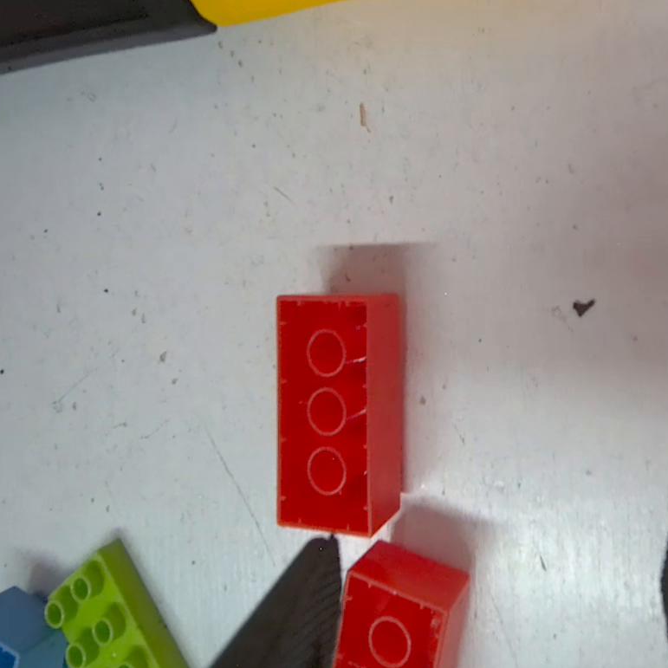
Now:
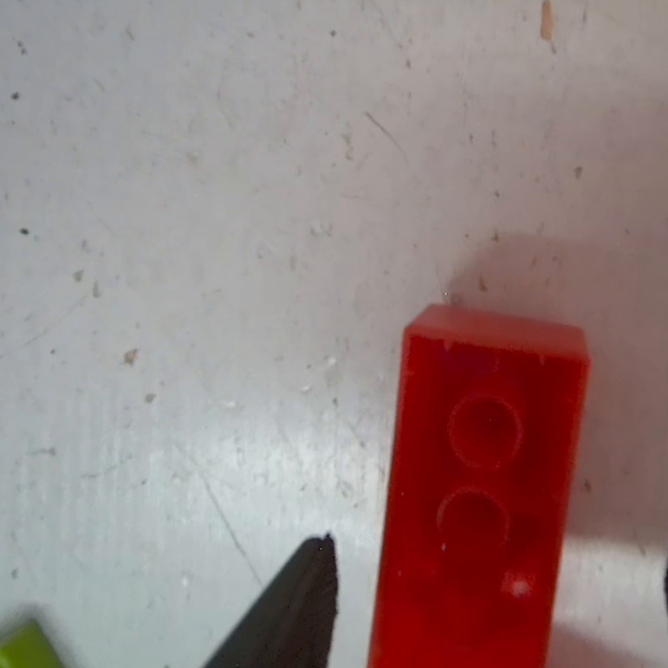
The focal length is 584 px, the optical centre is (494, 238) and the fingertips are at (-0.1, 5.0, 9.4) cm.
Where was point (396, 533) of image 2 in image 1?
[285, 422]
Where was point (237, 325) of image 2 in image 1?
[217, 327]
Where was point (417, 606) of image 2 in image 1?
[300, 466]
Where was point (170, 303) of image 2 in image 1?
[181, 320]
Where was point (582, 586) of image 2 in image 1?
[429, 470]
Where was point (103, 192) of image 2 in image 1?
[144, 260]
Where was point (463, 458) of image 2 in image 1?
[317, 371]
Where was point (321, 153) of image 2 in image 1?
[253, 215]
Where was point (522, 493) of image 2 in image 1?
[351, 387]
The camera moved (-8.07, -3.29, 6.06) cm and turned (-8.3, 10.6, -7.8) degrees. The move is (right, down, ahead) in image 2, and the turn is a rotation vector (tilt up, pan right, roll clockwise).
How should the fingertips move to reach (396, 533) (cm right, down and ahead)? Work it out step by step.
Same point in image 1: (285, 422)
Lens distortion: small
Without the rotation = (285, 422) rotated by (8.3, -10.6, 7.8) degrees = (143, 306)
Disparity in x = 143 - 396 = -253 px
Pixels from centre = 143 - 494 = -351 px
Depth = (focal length * move right - pixels from centre * move ahead) / disparity = (584 * (-8.07) - (-351) * 6.06) / (-253) = (-4712.88 - (-2127.06)) / (-253) = -2585.82 / (-253) = 10.2 cm
Right of the camera ~ -1.7 cm
Down from the camera ~ 4.8 cm
Offset = (right, down, depth) - fingertips = (-1.7, 4.8, 10.2) - (-0.1, 5.0, 9.4) = (-1.6, -0.2, 0.8) cm
Between the fingers? maybe
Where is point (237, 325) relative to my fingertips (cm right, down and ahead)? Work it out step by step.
Same point in image 1: (217, 327)
Lens distortion: small
Without the rotation = (217, 327) rotated by (8.3, -10.6, 7.8) degrees = (68, 197)
Disparity in x = 68 - 237 = -169 px
Pixels from centre = 68 - 494 = -426 px
Depth = (focal length * move right - pixels from centre * move ahead) / disparity = (584 * (-8.07) - (-426) * 6.06) / (-169) = (-4712.88 - (-2581.56)) / (-169) = -2131.32 / (-169) = 12.6 cm
Right of the camera = (x - centre x) * depth / focal length = (237 - 494) * 12.6 / 584 = -5.5 cm
Down from the camera = (y - centre y) * depth / focal length = (325 - 238) * 12.6 / 584 = 1.9 cm
Offset = (right, down, depth) - fingertips = (-5.5, 1.9, 12.6) - (-0.1, 5.0, 9.4) = (-5.4, -3.1, 3.2) cm
Between the fingers? no
